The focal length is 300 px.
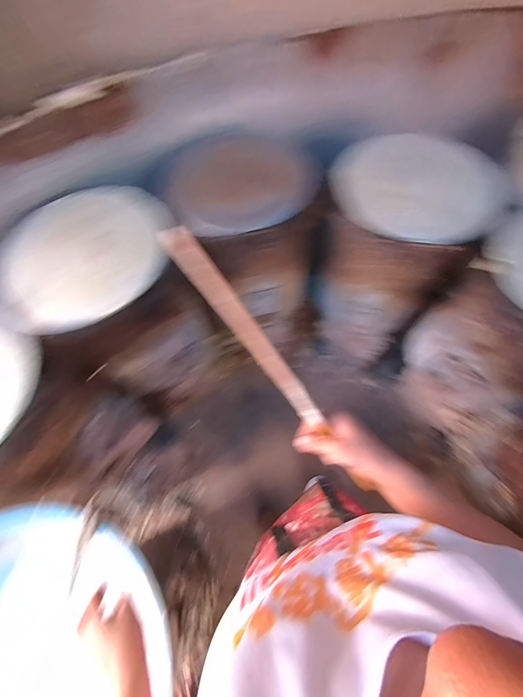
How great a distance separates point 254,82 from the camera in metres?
0.771

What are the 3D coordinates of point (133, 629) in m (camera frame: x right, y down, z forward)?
(-0.170, 0.372, 0.400)

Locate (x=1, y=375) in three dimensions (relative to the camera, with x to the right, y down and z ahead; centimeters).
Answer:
(-52.7, 5.5, 61.2)

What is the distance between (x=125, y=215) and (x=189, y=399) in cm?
84.2

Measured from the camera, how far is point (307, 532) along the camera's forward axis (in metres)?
0.518

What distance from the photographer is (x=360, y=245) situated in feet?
2.563

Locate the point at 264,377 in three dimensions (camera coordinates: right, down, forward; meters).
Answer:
(0.013, 0.140, 1.450)

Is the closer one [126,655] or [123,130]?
[126,655]

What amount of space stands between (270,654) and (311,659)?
28 millimetres

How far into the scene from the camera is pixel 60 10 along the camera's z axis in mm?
669

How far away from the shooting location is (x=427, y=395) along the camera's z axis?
106.6cm

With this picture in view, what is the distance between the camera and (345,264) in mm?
873

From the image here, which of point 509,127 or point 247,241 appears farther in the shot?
point 509,127

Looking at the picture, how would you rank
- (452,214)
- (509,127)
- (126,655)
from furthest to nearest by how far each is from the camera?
(509,127) > (452,214) > (126,655)

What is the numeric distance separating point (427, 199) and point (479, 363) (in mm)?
445

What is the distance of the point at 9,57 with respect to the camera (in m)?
0.667

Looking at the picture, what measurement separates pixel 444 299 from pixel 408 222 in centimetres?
27.9

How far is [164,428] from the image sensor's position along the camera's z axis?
50.44 inches

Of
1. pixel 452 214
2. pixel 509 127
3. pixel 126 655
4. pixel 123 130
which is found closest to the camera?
pixel 126 655

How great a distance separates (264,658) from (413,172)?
910mm

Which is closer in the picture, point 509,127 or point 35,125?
point 35,125

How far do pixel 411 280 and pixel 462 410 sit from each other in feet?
1.605

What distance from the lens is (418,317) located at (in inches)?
40.23
